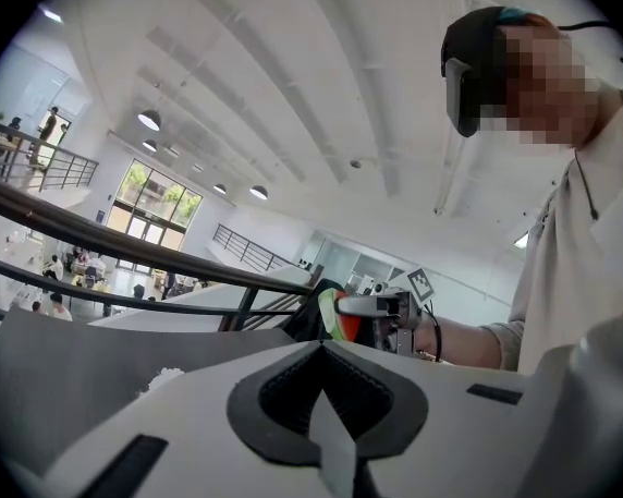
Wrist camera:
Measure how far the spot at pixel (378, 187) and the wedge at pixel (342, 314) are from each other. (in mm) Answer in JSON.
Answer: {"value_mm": 4109}
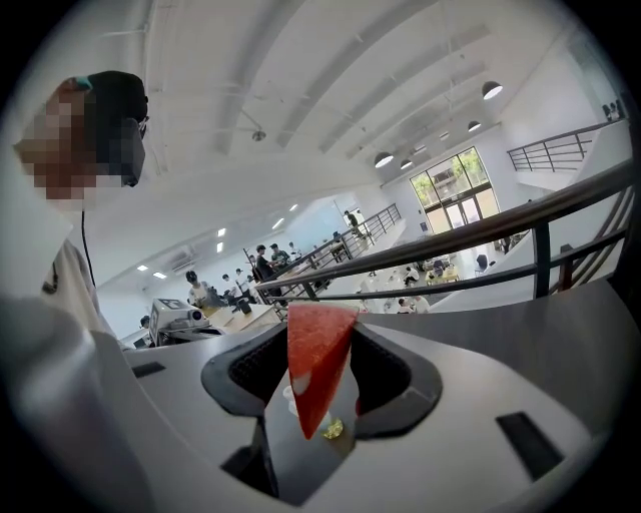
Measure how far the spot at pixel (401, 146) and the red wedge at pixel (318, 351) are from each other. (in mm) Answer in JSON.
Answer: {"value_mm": 6813}
